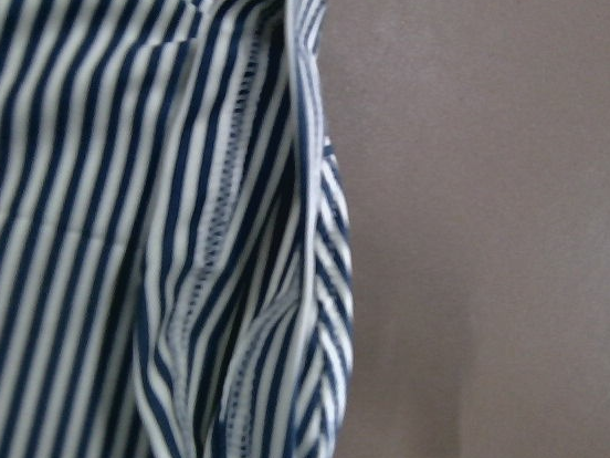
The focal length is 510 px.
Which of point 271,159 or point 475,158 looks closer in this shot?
point 271,159

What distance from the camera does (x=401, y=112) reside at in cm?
17.1

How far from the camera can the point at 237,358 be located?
14.1 cm

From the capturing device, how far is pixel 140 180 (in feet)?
0.476

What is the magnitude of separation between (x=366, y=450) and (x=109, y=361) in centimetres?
8.2

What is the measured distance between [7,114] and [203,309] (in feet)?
0.243

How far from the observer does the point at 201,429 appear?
14.2cm

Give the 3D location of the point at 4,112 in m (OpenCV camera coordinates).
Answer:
(-0.080, -0.031, 0.136)

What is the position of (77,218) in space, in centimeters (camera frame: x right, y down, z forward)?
(-6.2, -0.3, 14.0)

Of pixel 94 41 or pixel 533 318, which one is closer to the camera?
pixel 94 41

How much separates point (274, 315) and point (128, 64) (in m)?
0.082

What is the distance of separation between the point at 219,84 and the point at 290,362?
0.082 meters

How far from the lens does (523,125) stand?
0.183m

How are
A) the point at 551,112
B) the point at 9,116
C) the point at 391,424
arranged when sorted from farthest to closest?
the point at 551,112 → the point at 391,424 → the point at 9,116

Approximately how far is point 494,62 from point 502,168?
38 mm

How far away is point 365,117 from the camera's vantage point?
16.7 centimetres

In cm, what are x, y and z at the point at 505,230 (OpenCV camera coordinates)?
(7.0, 0.1, 17.8)

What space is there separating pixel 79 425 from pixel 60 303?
3.3cm

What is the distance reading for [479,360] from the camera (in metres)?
0.172

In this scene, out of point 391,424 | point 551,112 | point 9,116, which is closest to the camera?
point 9,116

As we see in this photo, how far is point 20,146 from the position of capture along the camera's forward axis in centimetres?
13.8

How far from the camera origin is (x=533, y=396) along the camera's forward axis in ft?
0.580

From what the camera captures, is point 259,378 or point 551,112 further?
point 551,112
